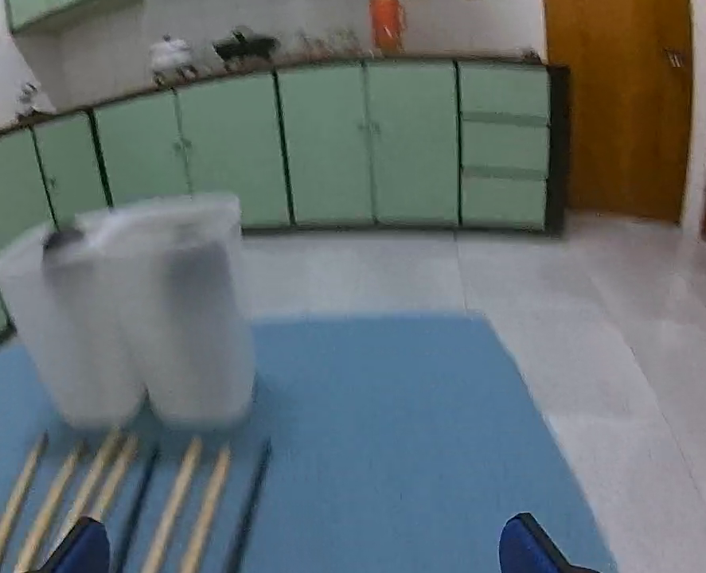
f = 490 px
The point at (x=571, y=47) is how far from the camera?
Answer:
6.9 ft
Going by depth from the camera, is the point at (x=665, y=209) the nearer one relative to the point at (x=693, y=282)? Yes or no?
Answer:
no
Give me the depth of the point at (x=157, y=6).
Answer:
7.3 ft
